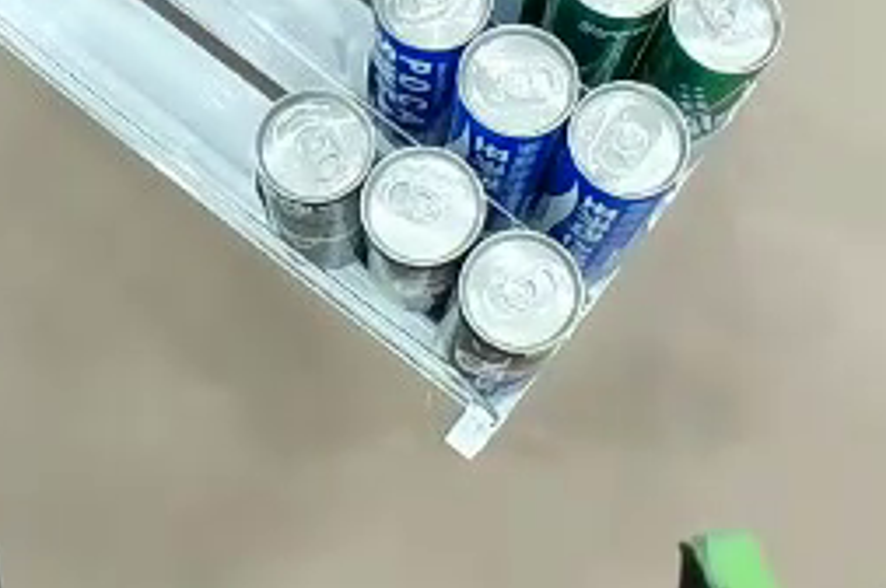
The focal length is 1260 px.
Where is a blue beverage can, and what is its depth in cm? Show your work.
Pixel: (614, 173)
Edge pixels: (562, 152), (662, 202)
Size in the image = √((662 - 562)² + (202 - 152)²) = 112 px
True size ≈ 4.7 cm
Depth = focal length × true size / size in the image = 1260 × 4.7 / 112 = 52.9 cm
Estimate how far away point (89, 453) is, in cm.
61.5
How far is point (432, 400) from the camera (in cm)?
62.2
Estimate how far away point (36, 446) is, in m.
0.616
